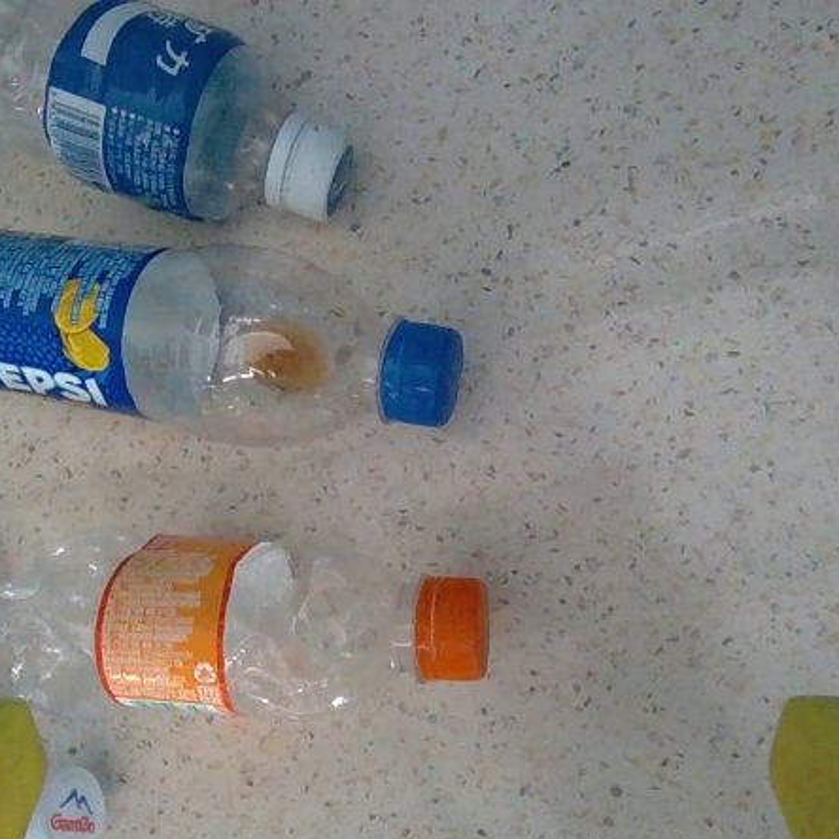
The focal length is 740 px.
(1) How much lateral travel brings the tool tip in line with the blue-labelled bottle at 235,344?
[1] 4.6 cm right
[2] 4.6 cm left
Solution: [2]
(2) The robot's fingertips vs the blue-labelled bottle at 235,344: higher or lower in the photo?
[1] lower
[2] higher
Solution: [1]
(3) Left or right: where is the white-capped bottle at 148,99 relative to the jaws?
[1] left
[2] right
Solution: [1]
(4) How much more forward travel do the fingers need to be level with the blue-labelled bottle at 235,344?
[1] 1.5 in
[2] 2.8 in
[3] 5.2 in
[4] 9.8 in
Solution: [3]
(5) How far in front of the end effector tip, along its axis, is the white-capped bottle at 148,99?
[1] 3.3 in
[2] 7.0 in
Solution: [2]
